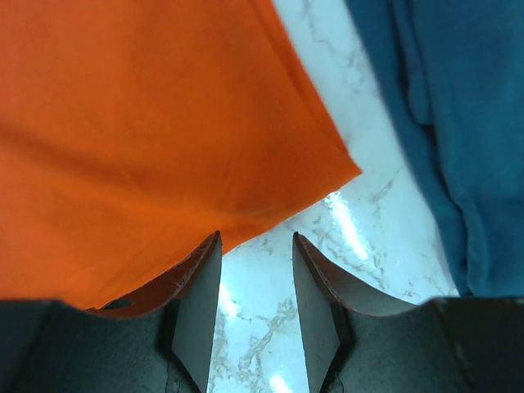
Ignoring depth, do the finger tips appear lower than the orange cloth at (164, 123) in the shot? Yes.
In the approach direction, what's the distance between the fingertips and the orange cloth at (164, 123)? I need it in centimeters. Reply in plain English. 5.9 cm.
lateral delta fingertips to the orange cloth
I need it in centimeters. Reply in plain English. 4.8 cm to the left to line up with the orange cloth.
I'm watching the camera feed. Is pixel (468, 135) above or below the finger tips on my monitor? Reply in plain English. Pixel (468, 135) appears above the finger tips in the camera image.
